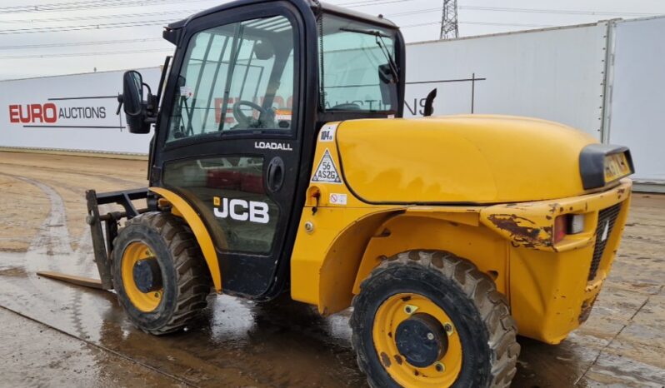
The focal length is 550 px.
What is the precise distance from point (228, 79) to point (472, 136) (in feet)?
5.59

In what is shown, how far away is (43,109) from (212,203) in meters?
21.1

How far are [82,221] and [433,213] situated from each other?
7488mm

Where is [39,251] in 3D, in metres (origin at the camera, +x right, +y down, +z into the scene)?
(-3.59, 0.71, 6.74)

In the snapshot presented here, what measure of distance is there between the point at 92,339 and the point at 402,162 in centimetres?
273

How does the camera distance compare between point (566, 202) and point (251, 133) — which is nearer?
point (566, 202)

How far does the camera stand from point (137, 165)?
1714 cm

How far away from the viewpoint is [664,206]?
351 inches

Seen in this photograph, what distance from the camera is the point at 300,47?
3154mm

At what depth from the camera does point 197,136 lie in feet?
12.2

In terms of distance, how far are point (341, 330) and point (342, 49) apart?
80.5 inches

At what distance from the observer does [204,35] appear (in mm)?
3695

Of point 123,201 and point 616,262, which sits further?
point 616,262

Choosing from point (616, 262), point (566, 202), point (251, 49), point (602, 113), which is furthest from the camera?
point (602, 113)

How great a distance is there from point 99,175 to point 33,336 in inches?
453

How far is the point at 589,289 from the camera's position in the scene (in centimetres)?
282

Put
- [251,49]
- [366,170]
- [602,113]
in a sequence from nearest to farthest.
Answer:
1. [366,170]
2. [251,49]
3. [602,113]

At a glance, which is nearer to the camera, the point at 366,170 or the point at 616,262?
the point at 366,170

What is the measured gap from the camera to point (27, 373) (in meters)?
3.49

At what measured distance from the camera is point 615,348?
3748 millimetres

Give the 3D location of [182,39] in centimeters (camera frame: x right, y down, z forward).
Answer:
(-103, -107, 379)

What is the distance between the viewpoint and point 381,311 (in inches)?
113

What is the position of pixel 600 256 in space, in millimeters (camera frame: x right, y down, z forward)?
(1431, 336, 2939)
